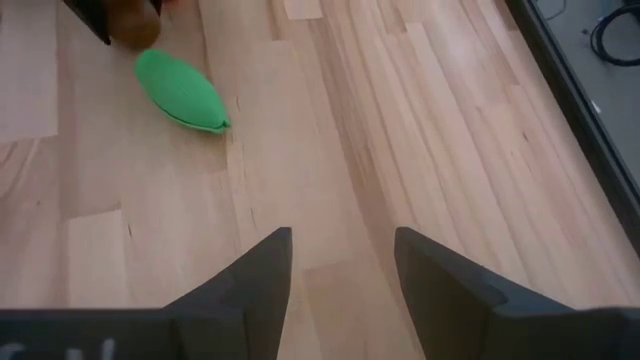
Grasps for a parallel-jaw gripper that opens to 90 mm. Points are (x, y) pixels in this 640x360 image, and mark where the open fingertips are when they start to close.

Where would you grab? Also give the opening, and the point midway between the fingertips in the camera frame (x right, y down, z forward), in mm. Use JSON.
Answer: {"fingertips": [[157, 126], [215, 82]], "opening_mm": 68, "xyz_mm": [-119, -73, 300]}

